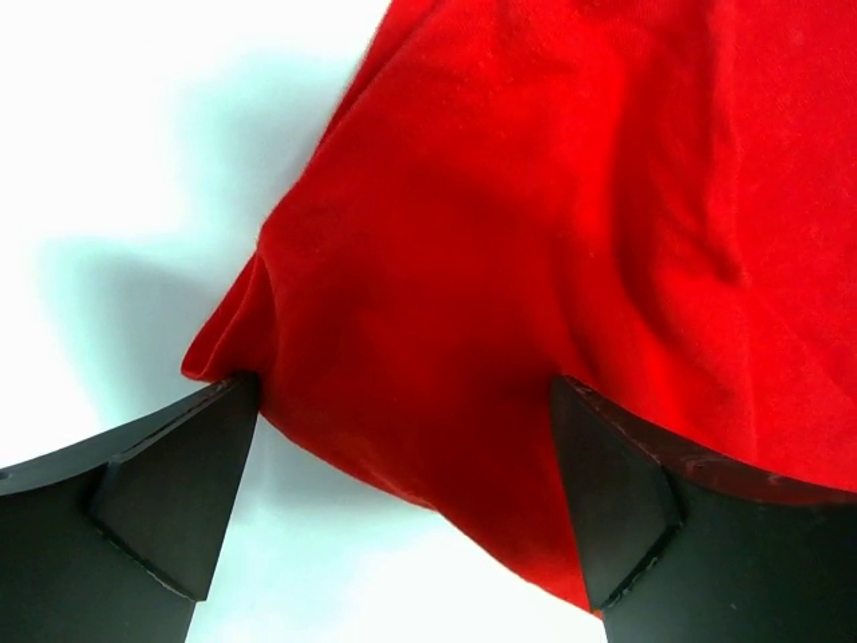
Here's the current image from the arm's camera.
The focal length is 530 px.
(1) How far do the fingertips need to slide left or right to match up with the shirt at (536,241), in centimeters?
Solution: right 3.5cm
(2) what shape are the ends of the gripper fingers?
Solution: tapered and wedge-like, with angular edges
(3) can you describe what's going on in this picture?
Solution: a piece of bright red fabric lies wrinkled and folded over a plain white surface. two dark gripper fingers reach in from the bottom corners, close to the lower edge of the cloth. soft bluish shadows fall on the white area to the left.
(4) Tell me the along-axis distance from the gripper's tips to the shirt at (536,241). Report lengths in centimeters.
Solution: 1.8cm
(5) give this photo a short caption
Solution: robot gripper at the edge of red cloth
